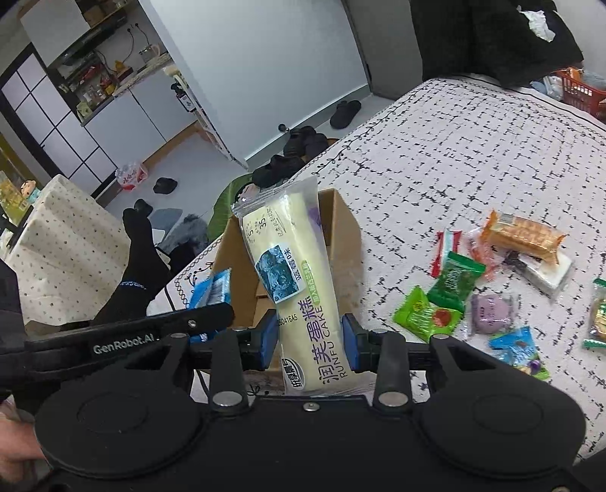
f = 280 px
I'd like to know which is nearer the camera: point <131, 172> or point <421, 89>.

Point <421, 89>.

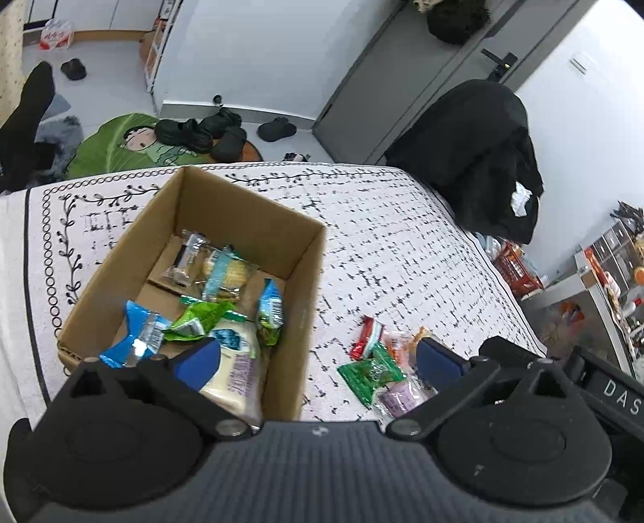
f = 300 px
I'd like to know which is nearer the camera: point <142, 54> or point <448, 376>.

Point <448, 376>.

